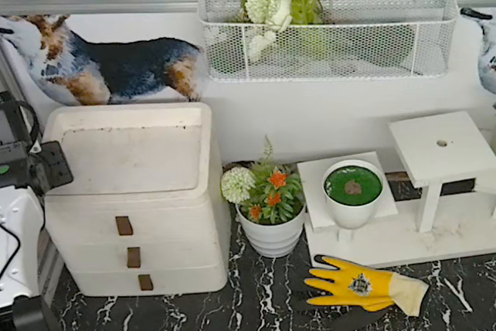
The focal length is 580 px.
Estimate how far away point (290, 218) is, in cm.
102.5
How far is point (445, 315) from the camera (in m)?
1.03
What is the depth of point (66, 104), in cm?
111.4
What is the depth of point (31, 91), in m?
1.08
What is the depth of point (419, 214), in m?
1.11
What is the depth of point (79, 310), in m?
1.04
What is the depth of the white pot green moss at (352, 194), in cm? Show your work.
True size ≈ 11.6 cm
Endpoints: (352, 158), (352, 229)
Size in pixels = 229 - 158 = 71 px
Depth = focal length * true size / size in pixels = 580 * 11.6 / 71 = 94.8 cm
